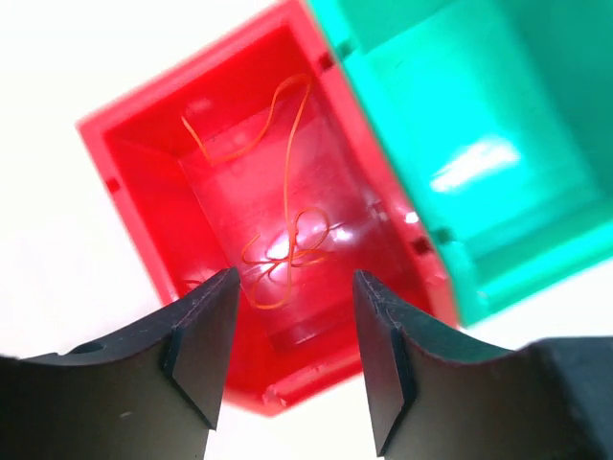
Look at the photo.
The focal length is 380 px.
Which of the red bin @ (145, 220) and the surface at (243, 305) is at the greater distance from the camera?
The surface at (243, 305).

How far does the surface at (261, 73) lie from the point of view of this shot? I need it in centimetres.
Approximately 19.1 cm.

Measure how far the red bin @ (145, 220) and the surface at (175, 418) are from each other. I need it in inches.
Approximately 4.6 in.

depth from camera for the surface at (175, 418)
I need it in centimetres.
Approximately 8.3 cm.

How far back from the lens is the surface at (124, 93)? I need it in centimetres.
Approximately 25.7 cm.

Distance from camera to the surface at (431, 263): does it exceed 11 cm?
Yes.

